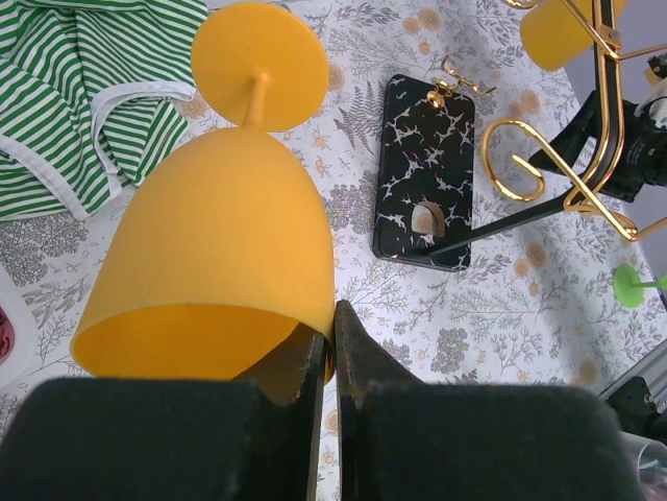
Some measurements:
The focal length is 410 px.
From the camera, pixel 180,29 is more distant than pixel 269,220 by 33.8 centimetres.
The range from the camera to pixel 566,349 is 62.4 centimetres.
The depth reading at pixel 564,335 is 62.7 centimetres.
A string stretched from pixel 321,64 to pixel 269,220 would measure 12.5 centimetres.
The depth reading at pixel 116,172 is 41.6 centimetres.
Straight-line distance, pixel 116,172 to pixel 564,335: 65.5 centimetres.
